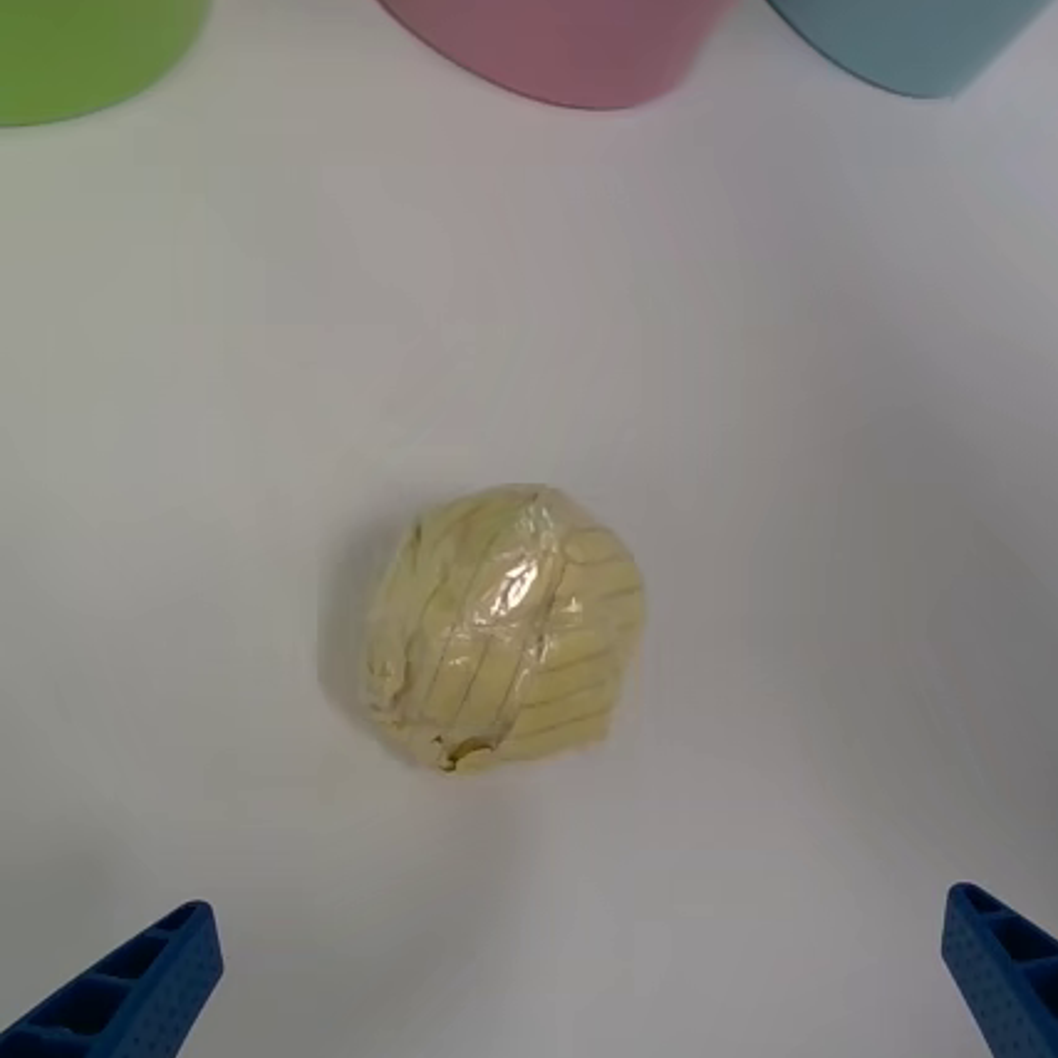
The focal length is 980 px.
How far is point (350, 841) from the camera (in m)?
0.232
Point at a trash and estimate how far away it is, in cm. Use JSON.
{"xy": [506, 625], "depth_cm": 20.3}
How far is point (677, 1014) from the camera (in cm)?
25.5
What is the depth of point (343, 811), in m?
0.233
